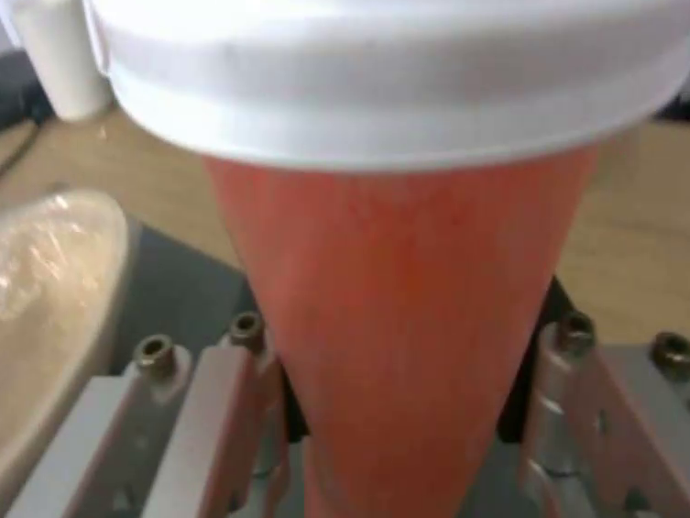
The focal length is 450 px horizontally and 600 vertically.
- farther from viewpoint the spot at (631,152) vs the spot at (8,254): the spot at (631,152)
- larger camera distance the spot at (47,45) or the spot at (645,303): the spot at (47,45)
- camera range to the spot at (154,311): 27.2cm
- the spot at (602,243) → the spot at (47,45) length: 49.9cm
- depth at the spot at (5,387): 23.2cm
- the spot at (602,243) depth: 25.5cm
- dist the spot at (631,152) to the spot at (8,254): 38.7cm
